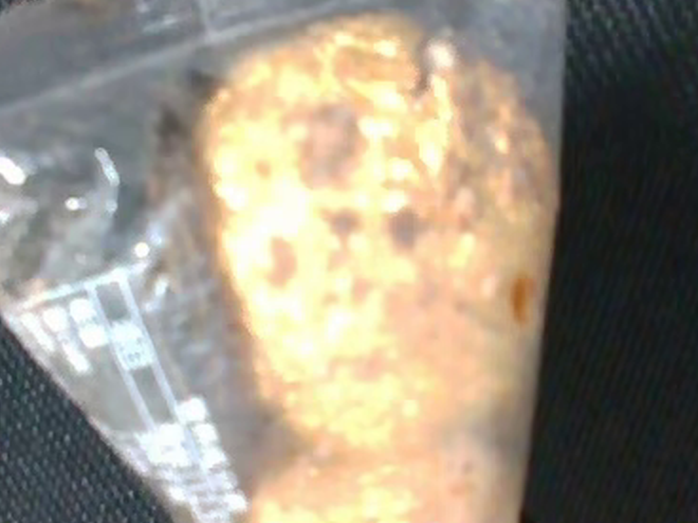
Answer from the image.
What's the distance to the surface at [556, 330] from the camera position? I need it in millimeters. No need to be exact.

173 millimeters

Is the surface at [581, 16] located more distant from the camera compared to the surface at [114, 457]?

nope

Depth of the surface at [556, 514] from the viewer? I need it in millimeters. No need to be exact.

183 millimeters

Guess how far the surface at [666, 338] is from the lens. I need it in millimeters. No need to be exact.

173 millimeters

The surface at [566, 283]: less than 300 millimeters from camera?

yep

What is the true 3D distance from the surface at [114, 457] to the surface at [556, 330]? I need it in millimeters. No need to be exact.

72 millimeters

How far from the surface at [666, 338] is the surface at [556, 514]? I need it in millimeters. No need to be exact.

33 millimeters

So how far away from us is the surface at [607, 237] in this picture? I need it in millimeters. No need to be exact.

168 millimeters

